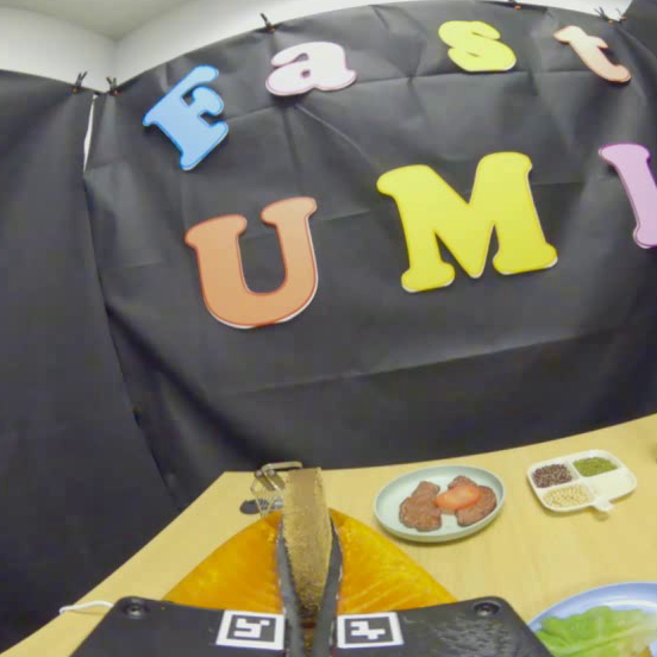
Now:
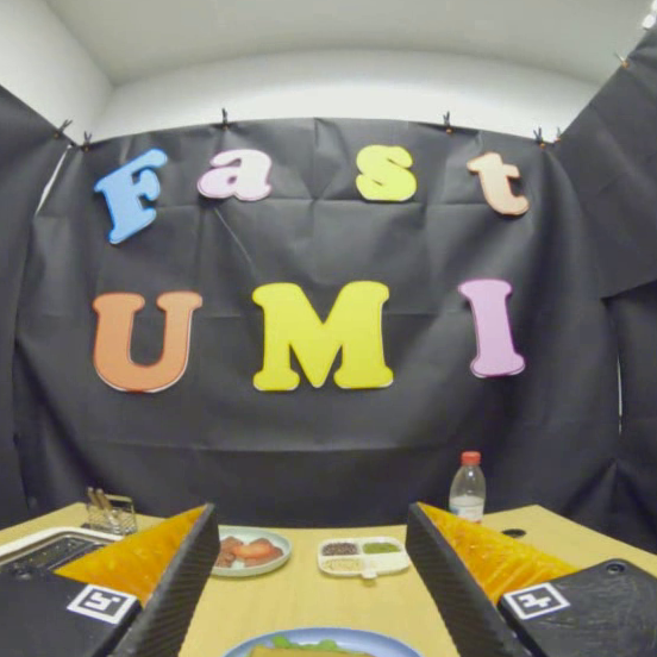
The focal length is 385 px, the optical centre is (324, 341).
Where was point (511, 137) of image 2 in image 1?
[580, 13]
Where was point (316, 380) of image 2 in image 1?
[473, 269]
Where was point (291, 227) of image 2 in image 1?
[396, 107]
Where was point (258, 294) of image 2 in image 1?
[383, 182]
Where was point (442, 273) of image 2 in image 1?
[574, 139]
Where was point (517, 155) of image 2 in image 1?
[595, 29]
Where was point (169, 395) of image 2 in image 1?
[305, 320]
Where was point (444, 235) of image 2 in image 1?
[562, 101]
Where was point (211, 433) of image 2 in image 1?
[371, 356]
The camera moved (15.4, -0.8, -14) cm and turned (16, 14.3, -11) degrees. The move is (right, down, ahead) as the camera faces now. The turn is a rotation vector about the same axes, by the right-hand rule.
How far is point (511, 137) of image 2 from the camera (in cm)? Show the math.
In image 1: (580, 13)
Lens distortion: too large to triangulate
Depth ≈ 108.3 cm
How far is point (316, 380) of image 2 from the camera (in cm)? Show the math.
In image 1: (473, 269)
Lens distortion: too large to triangulate
Depth ≈ 96.0 cm
